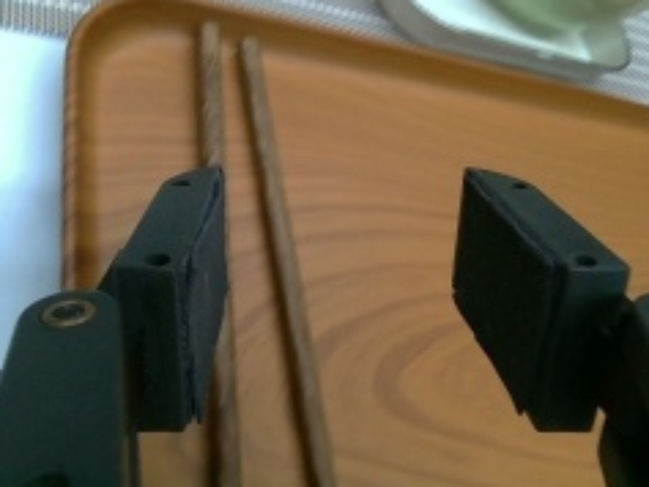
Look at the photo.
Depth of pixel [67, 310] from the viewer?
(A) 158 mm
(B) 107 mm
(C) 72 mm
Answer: (C)
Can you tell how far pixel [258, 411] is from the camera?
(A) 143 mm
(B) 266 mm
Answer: (A)
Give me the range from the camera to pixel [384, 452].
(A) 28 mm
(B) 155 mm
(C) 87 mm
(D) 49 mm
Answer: (B)
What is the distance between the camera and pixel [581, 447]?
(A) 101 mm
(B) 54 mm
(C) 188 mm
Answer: (C)
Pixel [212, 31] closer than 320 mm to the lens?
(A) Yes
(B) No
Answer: (A)
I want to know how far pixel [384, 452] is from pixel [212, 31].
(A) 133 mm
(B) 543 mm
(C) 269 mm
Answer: (A)
